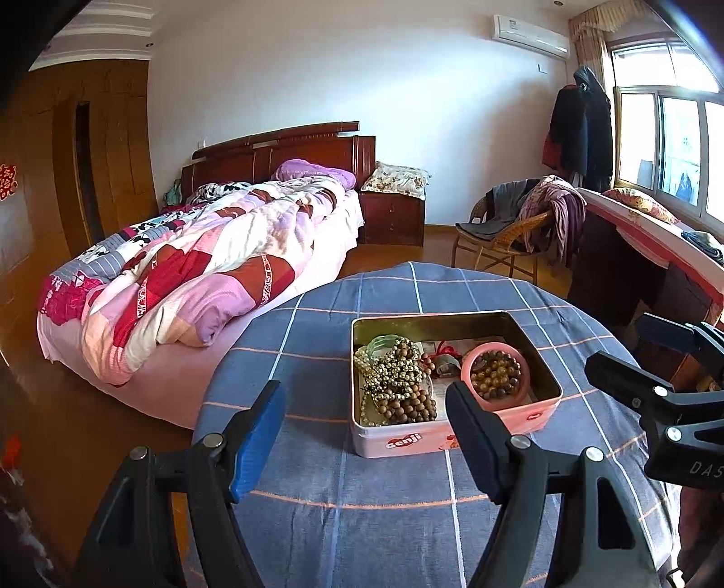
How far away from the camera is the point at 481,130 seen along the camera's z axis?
6.326ft

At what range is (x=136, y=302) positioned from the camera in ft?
1.971

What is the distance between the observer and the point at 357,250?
85.35 inches

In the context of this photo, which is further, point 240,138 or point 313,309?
point 240,138

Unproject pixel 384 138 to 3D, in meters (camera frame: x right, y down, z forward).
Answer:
(0.169, -1.523, 2.096)

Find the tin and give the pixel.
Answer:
(448, 435)

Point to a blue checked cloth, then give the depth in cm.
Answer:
[385,511], 17.2 cm

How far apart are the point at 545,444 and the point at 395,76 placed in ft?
8.762

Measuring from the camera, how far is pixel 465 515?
16.2 centimetres

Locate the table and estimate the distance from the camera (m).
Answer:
(362, 520), 0.165 m

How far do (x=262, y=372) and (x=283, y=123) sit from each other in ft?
8.628

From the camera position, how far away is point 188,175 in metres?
2.215

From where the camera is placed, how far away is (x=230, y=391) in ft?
0.882

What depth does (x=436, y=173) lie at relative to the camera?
2.218 meters

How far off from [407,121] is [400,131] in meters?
0.117

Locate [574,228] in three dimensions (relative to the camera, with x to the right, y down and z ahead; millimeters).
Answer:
(941, -377, 949)

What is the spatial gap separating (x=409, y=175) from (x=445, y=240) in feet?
2.245

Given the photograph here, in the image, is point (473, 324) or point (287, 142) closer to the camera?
point (473, 324)

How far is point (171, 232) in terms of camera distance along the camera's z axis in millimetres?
922

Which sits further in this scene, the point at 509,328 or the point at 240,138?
the point at 240,138
